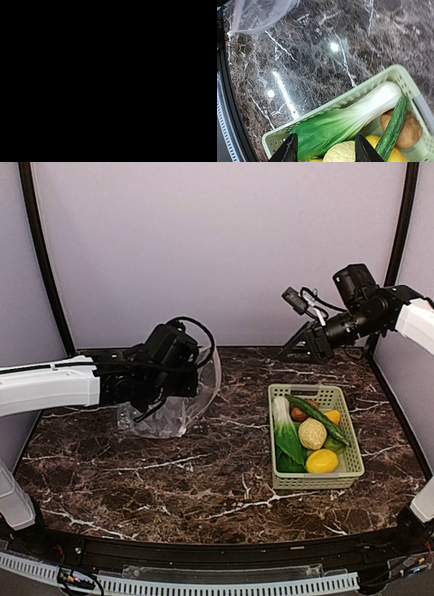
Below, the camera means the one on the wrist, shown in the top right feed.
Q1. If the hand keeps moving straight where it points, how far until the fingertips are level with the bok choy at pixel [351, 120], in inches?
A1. 4

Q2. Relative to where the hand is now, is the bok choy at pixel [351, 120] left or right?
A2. right

